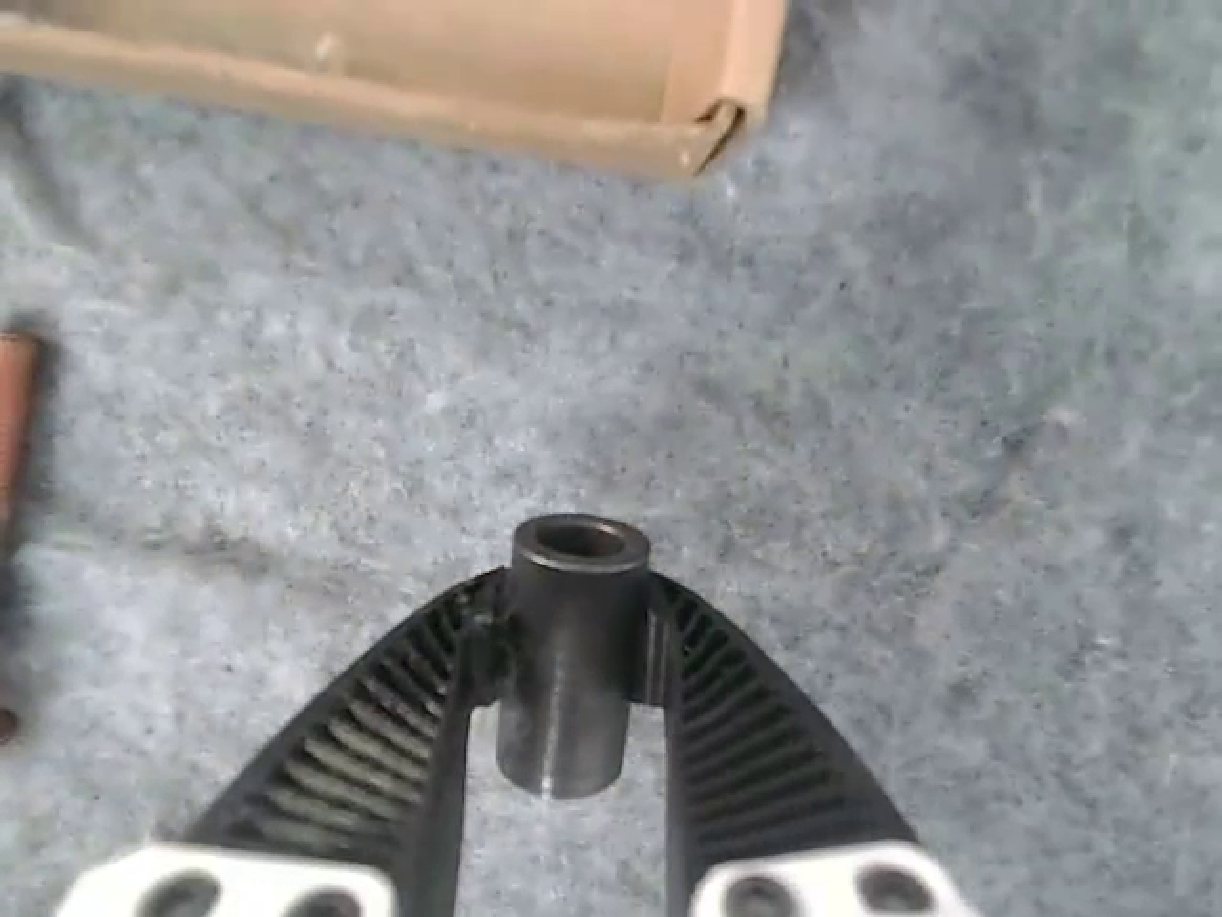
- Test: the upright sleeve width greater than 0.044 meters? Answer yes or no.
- No
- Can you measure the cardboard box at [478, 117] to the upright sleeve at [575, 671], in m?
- Approximately 0.071 meters
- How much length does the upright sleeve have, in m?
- Approximately 0.038 meters
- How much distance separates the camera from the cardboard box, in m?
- Approximately 0.106 meters
